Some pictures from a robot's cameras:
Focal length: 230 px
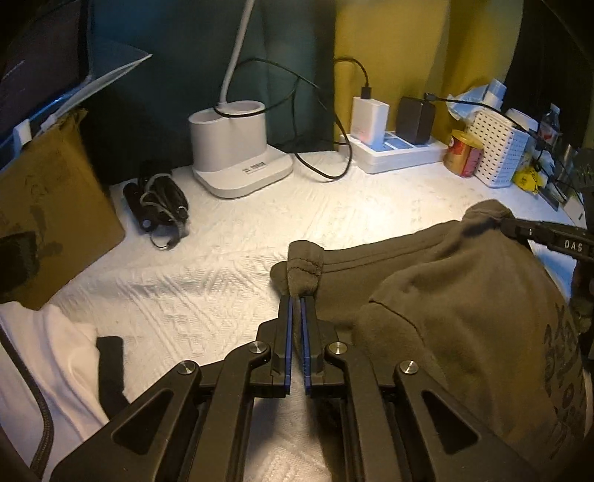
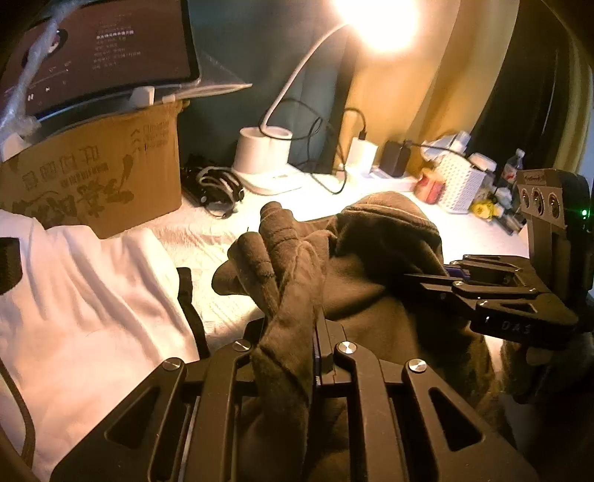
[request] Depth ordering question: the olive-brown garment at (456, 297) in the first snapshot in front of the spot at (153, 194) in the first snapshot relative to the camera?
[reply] yes
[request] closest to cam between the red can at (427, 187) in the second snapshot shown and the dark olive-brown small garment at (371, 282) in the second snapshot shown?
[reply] the dark olive-brown small garment
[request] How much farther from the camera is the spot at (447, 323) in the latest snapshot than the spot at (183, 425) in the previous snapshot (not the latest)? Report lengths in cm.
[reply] 7.9 centimeters
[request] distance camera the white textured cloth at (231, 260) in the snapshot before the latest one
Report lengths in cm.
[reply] about 15.6 centimeters
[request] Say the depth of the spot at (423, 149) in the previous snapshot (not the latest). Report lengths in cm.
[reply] about 26.6 centimeters
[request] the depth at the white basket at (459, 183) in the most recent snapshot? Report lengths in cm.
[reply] about 36.2 centimeters
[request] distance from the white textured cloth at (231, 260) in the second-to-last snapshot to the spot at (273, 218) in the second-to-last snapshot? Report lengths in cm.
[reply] about 6.0 centimeters
